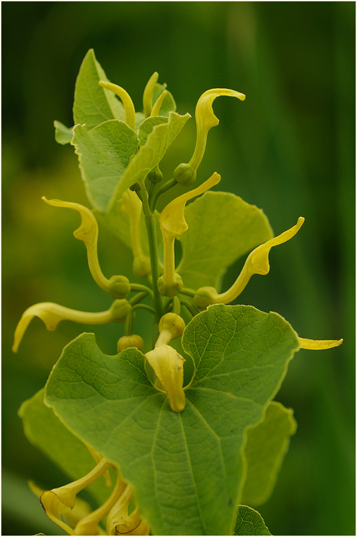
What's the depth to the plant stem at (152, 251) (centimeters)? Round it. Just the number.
20
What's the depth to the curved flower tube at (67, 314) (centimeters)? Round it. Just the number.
20
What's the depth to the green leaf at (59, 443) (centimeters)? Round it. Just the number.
23
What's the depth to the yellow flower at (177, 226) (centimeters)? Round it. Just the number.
19
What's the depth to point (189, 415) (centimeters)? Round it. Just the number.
18
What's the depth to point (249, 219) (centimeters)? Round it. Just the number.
22
